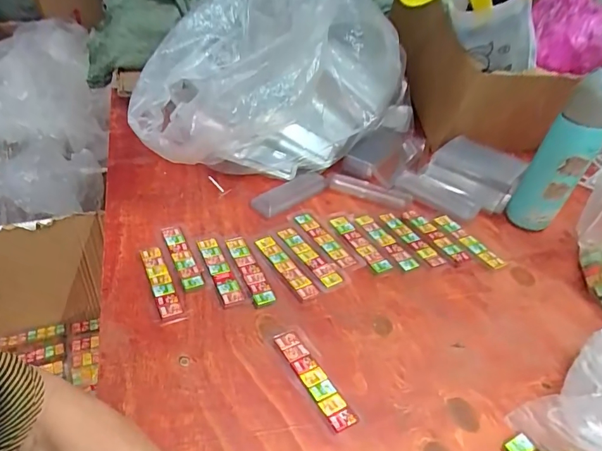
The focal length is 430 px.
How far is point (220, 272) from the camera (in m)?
0.54
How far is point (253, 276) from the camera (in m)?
0.55
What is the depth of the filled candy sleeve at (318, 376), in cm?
44.7
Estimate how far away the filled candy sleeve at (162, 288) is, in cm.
52.6
